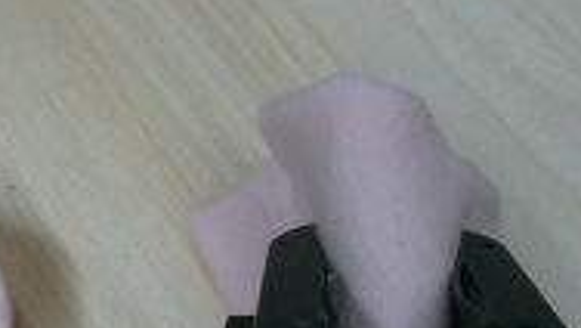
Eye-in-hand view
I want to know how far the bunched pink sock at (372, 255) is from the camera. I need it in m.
I'd estimate 0.090 metres.
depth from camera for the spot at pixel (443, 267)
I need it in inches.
Its depth is about 3.5 inches.
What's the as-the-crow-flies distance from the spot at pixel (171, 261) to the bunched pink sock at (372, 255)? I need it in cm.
I get 6.8 centimetres.
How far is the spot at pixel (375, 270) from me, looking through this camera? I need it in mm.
Roughly 89 millimetres from the viewpoint.
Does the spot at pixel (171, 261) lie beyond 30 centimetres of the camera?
No
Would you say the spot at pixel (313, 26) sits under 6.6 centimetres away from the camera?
No
